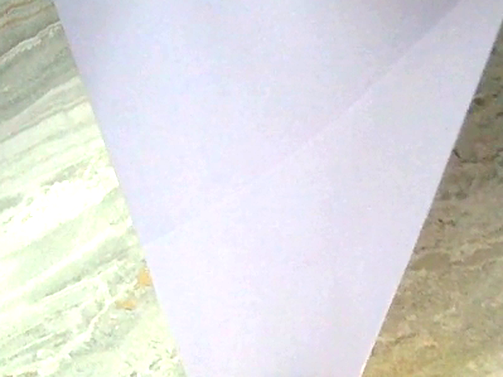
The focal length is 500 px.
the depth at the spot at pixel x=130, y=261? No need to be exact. Approximately 119 mm
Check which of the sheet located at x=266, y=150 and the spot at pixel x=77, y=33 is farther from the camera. The spot at pixel x=77, y=33
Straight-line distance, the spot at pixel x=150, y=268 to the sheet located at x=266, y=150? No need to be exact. Approximately 39 mm
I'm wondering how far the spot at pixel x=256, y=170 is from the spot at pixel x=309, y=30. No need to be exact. Approximately 33 mm
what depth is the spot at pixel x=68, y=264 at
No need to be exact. Approximately 123 mm
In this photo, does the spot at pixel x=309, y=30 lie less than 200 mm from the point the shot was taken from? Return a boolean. True
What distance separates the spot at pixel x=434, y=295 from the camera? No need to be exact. Approximately 99 mm
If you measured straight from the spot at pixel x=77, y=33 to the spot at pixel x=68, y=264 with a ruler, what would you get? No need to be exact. Approximately 58 mm
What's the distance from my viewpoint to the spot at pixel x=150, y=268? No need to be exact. Approximately 117 mm
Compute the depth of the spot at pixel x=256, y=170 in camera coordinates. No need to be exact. Approximately 110 mm
